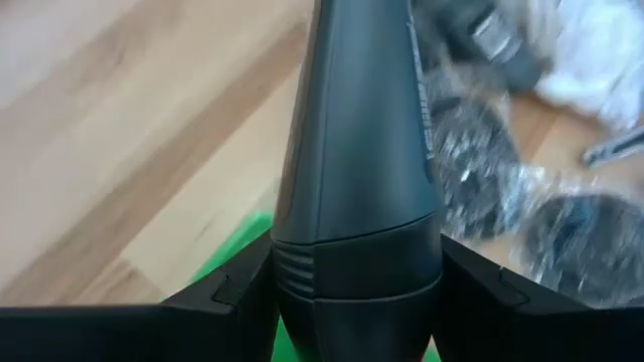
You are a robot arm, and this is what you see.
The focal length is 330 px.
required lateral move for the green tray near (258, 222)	Left.
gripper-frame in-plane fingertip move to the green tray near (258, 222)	52 millimetres to the left; 38 millimetres down.
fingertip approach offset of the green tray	89 millimetres.
